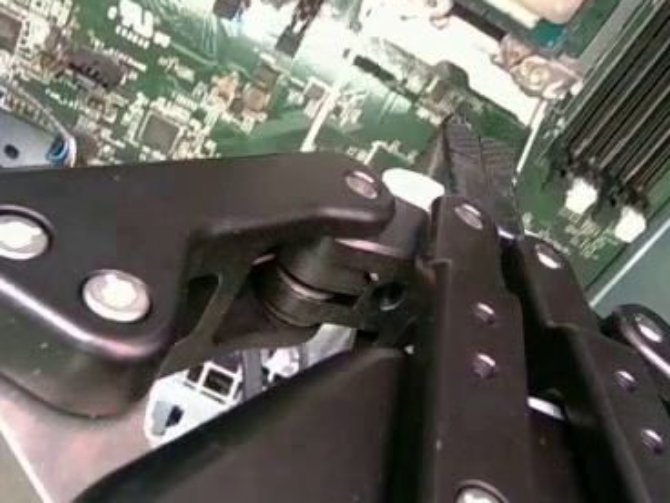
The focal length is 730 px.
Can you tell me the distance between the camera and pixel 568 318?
0.358ft

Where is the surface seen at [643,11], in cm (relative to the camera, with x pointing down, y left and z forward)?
(-7.2, -9.3, 20.7)

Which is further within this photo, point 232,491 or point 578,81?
point 578,81

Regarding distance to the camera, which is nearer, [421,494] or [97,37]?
[421,494]

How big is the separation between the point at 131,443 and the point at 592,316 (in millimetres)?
75

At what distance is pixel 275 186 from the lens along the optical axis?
0.340ft

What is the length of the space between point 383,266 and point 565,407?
0.112ft

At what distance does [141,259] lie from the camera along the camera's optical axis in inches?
3.09

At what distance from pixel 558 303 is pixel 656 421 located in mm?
29

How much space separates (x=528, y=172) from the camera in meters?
0.243

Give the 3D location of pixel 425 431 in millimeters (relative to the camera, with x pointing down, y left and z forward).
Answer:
(17, -9, 70)

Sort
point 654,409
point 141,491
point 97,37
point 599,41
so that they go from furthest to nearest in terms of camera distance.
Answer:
point 97,37, point 599,41, point 654,409, point 141,491

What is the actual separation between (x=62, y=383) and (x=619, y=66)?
0.648ft

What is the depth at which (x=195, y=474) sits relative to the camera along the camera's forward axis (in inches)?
2.46

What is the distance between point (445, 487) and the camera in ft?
0.207

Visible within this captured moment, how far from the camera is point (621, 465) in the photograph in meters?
0.077

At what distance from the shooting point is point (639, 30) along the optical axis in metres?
0.210

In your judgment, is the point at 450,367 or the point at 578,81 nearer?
the point at 450,367

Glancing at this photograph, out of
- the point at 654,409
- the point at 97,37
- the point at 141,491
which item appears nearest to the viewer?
the point at 141,491

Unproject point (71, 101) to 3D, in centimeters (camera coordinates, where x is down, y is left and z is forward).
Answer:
(-5.1, 8.9, 25.3)

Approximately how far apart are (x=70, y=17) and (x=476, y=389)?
0.207m

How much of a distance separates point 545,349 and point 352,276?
0.031 meters

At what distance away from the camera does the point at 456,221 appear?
116 mm
